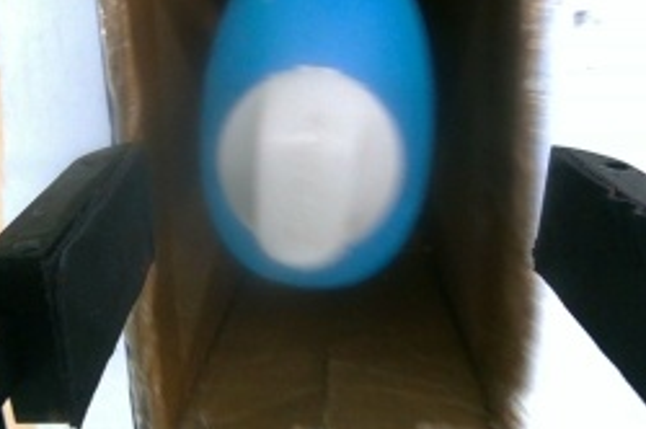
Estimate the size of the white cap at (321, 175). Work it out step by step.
Actual span ~ 3.7 cm
Endpoints: (255, 89), (367, 235)
Span in the image = sqrt((367 - 255)**2 + (235 - 89)**2) = 184 px
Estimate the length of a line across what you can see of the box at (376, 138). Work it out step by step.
Actual span ~ 9.4 cm
Endpoints: (125, 138), (533, 138)
Span in the image = 533 - 125 = 408 px
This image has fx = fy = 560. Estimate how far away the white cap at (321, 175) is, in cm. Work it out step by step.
Distance from the camera = focal length * actual span / span in the image = 560 * 3.7 / 184 = 11.3 cm
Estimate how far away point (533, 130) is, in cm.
12.7
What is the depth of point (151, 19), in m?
0.148
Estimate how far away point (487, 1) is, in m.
0.145
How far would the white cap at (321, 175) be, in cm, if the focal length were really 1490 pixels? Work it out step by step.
Distance from the camera = focal length * actual span / span in the image = 1490 * 3.7 / 184 = 30.0 cm
